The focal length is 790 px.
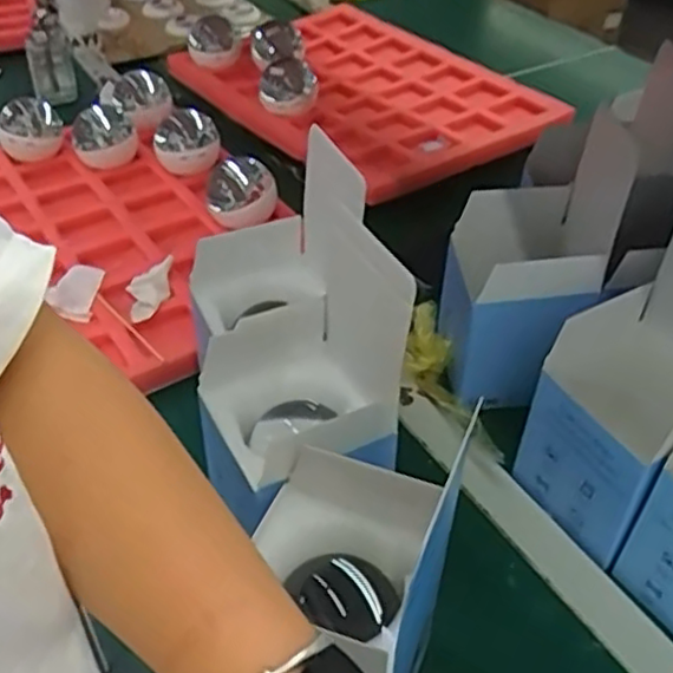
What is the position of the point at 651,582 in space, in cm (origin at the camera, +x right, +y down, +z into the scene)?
(21.8, 17.1, 55.1)

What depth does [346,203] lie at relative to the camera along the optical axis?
51.0 centimetres

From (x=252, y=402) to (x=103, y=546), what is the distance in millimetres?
264

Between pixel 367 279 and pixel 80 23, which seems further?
pixel 80 23

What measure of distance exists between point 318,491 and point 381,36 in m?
0.97

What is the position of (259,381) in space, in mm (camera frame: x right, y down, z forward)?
(-55, 32, 555)

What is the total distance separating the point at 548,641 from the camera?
541mm

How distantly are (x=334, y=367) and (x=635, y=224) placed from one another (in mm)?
352

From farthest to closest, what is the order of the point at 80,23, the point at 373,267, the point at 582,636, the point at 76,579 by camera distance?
1. the point at 80,23
2. the point at 582,636
3. the point at 373,267
4. the point at 76,579

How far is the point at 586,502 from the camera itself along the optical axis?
583 mm

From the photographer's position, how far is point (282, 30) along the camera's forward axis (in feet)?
3.73

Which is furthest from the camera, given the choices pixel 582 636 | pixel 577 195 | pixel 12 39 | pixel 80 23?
pixel 12 39

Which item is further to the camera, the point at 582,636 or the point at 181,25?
the point at 181,25

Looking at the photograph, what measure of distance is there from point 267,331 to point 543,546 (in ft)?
0.87

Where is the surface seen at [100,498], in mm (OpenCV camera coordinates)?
(-87, 60, 284)

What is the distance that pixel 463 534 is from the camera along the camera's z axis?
0.60 meters

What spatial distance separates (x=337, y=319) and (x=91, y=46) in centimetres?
91.0

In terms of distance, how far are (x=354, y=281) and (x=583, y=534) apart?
267 millimetres

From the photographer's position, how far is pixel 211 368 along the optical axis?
557 mm

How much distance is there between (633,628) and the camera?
546mm

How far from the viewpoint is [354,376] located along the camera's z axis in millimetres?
551

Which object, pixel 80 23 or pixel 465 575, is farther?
pixel 80 23

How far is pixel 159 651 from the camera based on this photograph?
276 mm
